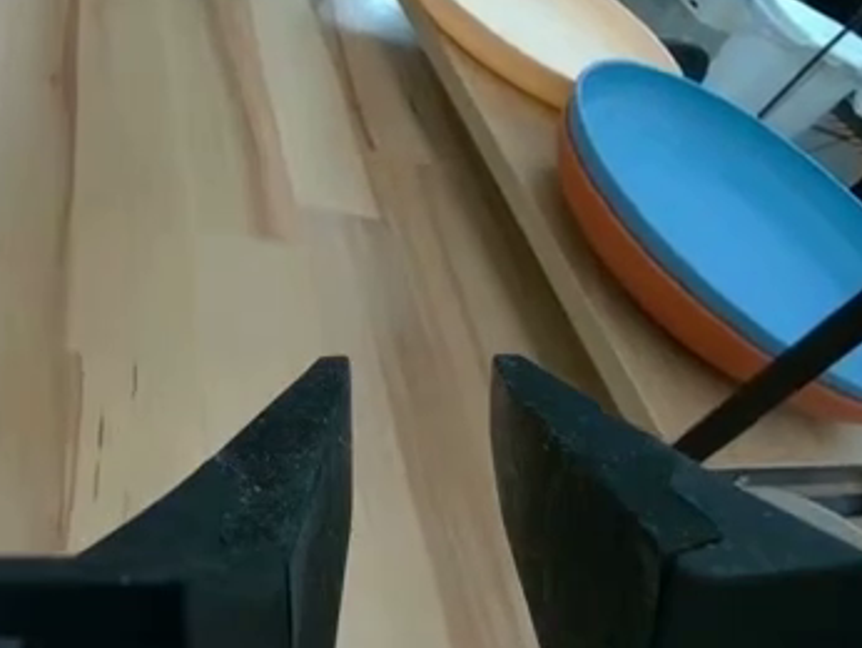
### Does this frame include the rust-orange plate?
Yes.

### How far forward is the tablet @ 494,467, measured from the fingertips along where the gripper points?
No tablet in view, so I can't say.

